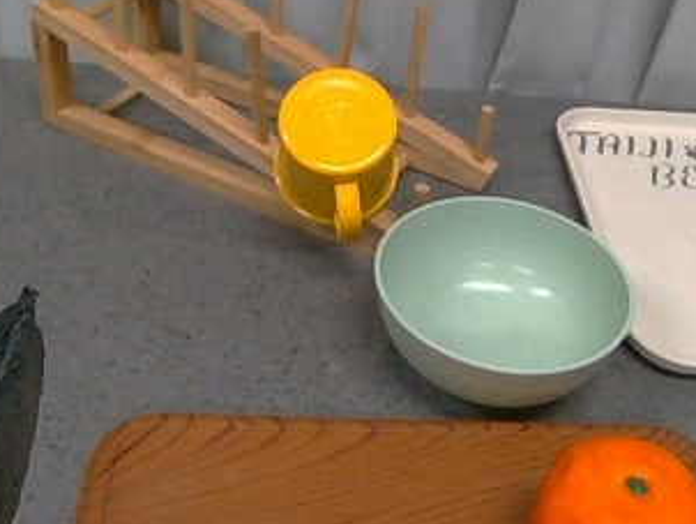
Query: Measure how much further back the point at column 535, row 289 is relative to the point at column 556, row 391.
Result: Subtracting the depth of the point at column 556, row 391 from that of the point at column 535, row 289 gives 83 millimetres.
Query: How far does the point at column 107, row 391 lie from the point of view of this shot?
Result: The point at column 107, row 391 is at a depth of 490 millimetres.
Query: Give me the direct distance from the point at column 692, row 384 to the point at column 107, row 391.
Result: Between the point at column 692, row 384 and the point at column 107, row 391, the distance is 320 millimetres.
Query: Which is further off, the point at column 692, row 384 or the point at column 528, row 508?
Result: When the point at column 692, row 384 and the point at column 528, row 508 are compared by camera distance, the farther is the point at column 692, row 384.
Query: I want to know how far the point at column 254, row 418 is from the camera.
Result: The camera is separated from the point at column 254, row 418 by 466 millimetres.
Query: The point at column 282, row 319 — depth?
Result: The estimated depth of the point at column 282, row 319 from the camera is 542 millimetres.
